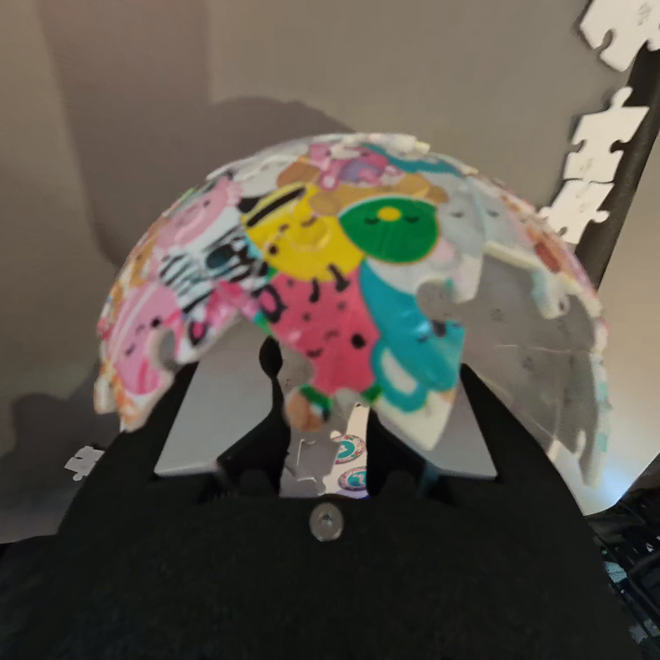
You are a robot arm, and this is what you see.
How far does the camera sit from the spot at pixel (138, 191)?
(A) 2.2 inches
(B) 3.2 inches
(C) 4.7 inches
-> C
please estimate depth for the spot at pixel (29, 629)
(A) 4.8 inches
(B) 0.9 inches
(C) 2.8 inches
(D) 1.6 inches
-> D
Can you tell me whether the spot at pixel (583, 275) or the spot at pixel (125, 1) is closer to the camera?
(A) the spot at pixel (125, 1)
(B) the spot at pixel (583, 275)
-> B
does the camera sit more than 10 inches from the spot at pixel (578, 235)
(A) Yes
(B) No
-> B
